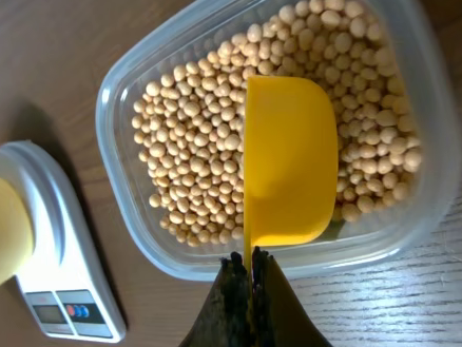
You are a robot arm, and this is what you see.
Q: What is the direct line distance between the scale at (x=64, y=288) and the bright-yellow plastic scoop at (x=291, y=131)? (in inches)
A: 13.2 in
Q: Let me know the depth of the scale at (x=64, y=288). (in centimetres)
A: 34.6 cm
